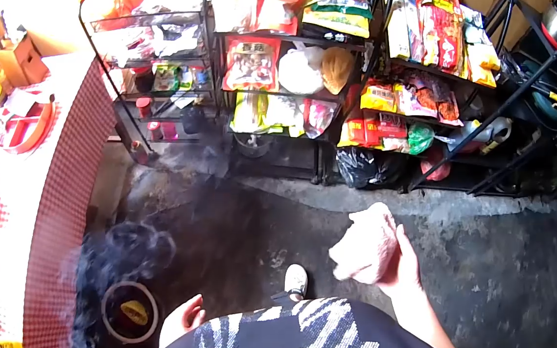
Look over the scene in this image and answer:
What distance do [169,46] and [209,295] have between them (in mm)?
1089

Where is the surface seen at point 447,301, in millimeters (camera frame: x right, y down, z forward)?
(961, 693, 1393)

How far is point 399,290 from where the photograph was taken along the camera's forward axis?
1.562 feet

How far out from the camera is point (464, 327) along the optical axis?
1.351 meters

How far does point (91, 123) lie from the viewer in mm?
916

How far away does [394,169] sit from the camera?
1.445 metres

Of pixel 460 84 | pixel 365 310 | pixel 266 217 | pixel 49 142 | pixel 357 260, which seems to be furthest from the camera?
pixel 266 217

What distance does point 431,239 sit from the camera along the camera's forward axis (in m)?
1.530

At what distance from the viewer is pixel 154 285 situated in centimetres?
126.8

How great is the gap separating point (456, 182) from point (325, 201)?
0.871 m

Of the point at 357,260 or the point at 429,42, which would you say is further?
the point at 429,42

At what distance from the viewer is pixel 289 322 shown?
1.007 ft

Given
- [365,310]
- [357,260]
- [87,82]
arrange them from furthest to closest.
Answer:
[87,82] → [357,260] → [365,310]

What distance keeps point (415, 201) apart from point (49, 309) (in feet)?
5.855

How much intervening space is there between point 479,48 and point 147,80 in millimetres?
1262

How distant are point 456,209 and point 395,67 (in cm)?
107.0

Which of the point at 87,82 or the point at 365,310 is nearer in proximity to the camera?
the point at 365,310

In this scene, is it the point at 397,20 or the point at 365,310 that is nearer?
the point at 365,310

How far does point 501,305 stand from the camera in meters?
1.399

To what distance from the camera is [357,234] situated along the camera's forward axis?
0.512 m

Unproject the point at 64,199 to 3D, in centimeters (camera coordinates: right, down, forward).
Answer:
(-68.1, 6.3, 77.9)

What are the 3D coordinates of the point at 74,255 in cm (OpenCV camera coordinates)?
(-69.3, 25.7, 81.8)

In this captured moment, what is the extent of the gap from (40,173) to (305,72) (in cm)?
89.5
